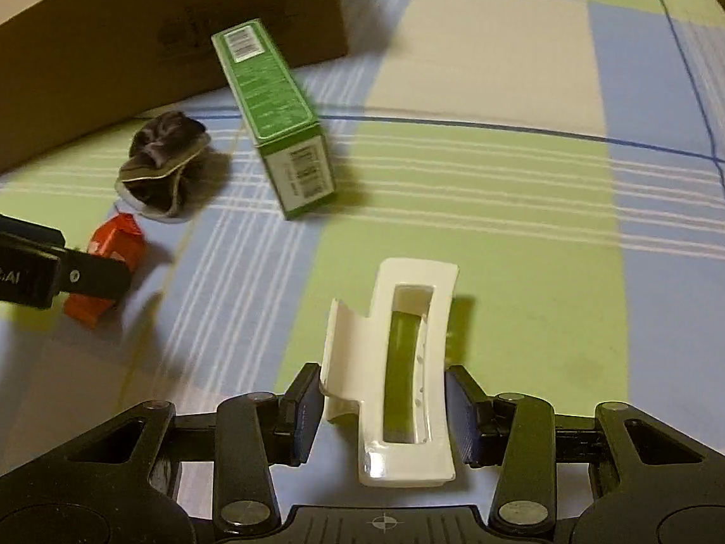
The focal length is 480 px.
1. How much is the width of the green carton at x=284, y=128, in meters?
approximately 0.030 meters
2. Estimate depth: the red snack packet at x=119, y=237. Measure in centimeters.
approximately 21.1 centimeters
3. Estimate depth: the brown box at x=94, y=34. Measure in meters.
approximately 0.239 meters
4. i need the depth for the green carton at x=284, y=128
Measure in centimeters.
approximately 19.8 centimeters
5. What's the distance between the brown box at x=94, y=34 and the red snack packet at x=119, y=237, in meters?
approximately 0.149 meters
